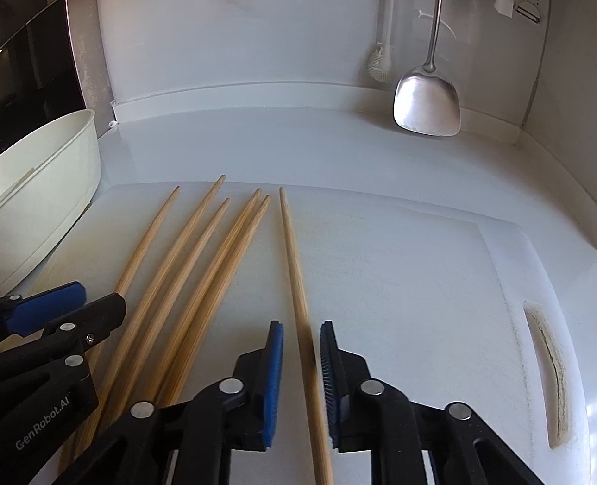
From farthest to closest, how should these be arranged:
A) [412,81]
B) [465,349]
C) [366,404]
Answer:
1. [412,81]
2. [465,349]
3. [366,404]

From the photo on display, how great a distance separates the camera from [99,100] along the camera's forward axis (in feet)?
1.202

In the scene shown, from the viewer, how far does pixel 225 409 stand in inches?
2.54

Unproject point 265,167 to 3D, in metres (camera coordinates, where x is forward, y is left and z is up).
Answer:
(0.257, 0.031, 0.070)

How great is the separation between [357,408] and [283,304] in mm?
78

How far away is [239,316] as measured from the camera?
0.135 metres

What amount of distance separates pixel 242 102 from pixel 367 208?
1.038 ft

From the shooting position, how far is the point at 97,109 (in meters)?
0.367

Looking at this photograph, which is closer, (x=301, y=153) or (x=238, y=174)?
(x=238, y=174)

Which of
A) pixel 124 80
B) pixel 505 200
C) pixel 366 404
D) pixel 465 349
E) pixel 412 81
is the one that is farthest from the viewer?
pixel 124 80

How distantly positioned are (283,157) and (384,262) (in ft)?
0.521

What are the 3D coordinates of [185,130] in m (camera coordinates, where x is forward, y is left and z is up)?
(0.346, 0.152, 0.155)

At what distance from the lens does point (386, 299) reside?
14.4 centimetres

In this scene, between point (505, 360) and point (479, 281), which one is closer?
point (505, 360)

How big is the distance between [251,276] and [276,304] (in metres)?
0.023

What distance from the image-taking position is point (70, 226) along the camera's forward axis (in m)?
0.198

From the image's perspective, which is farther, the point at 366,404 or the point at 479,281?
the point at 479,281

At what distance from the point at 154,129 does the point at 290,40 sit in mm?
239

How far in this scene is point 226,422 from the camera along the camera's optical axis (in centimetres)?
6.2

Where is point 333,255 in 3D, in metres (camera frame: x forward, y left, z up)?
(0.166, -0.020, -0.007)

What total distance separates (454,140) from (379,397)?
1.282 feet

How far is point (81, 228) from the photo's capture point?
0.627 ft

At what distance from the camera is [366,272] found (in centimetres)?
15.7
